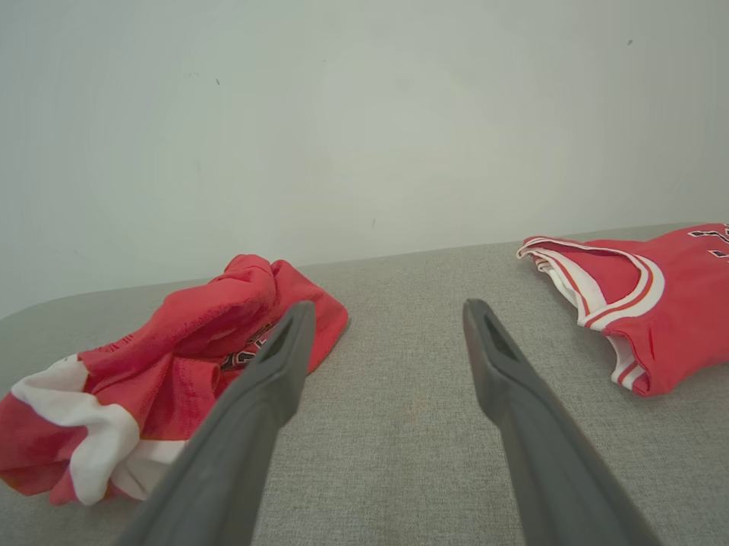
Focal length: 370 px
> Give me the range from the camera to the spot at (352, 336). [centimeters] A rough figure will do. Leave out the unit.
31
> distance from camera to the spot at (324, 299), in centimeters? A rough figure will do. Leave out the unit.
31
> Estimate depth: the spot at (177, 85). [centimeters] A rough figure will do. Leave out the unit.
60
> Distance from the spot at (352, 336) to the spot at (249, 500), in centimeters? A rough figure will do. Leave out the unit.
25
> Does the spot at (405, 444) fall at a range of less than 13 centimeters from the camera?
nope
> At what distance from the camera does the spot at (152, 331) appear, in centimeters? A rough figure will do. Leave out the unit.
22
